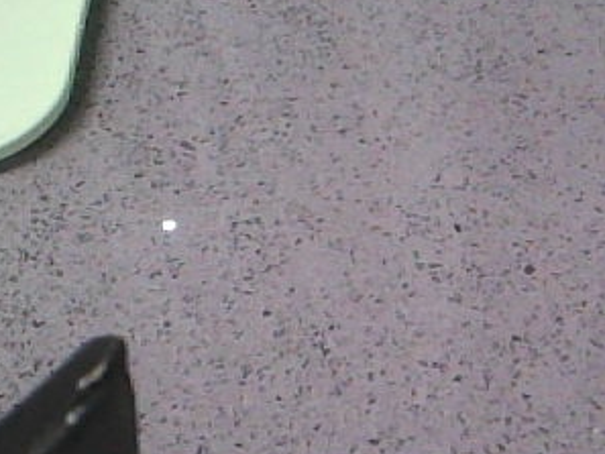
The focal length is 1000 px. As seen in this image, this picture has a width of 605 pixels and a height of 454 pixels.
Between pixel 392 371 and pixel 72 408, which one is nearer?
pixel 72 408

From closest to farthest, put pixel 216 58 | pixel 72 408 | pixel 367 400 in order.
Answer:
pixel 72 408 < pixel 367 400 < pixel 216 58

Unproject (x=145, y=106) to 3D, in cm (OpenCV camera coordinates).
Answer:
(-5.6, -4.3, 36.2)

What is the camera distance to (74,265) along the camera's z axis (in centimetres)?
32.7

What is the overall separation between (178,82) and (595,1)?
161mm

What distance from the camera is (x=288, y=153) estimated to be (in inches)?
13.53

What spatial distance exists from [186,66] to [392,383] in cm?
14.8

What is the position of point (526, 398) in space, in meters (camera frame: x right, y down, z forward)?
(0.063, 0.048, 0.286)

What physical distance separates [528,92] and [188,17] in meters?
0.134

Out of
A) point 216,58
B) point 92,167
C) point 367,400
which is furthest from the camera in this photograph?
point 216,58

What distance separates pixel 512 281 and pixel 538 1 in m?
0.126

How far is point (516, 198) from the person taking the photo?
32.4cm

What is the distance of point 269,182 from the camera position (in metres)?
0.338

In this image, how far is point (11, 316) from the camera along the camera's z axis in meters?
0.319

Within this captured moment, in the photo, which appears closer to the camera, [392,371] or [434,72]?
[392,371]

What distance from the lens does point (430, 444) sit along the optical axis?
0.282 metres

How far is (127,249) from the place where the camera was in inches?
12.93

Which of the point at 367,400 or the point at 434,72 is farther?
the point at 434,72

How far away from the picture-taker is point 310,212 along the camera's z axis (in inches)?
12.97

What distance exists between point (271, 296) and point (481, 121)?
9.7 centimetres

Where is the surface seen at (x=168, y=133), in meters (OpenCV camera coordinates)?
(-0.047, -0.033, 0.354)

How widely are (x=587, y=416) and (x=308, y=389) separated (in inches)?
3.10

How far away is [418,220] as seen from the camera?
0.323 meters
